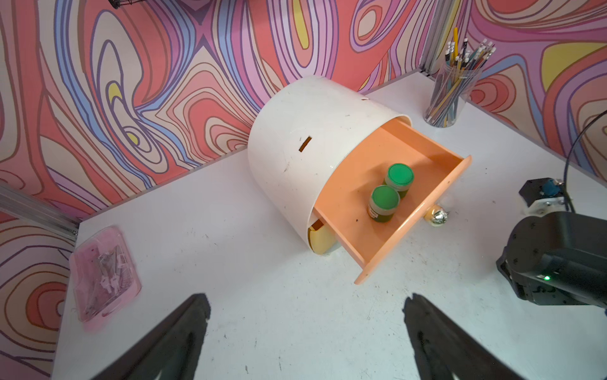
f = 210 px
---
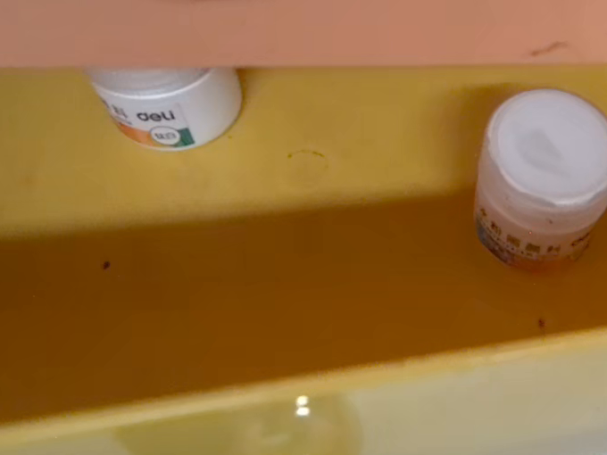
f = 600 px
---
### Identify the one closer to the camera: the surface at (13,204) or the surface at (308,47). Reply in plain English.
That would be the surface at (308,47).

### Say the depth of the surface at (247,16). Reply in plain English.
It's 0.081 meters away.

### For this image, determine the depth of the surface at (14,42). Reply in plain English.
Maybe 0.088 meters.

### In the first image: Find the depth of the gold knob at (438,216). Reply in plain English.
The gold knob at (438,216) sits about 0.235 meters away.

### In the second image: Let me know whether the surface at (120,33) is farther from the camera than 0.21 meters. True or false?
false

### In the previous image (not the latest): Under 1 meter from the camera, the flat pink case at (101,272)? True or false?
true

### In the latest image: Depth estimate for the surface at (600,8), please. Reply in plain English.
About 0.073 meters.

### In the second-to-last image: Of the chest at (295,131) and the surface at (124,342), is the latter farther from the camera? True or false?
true

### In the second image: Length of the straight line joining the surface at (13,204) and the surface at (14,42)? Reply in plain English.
0.148 meters or so.

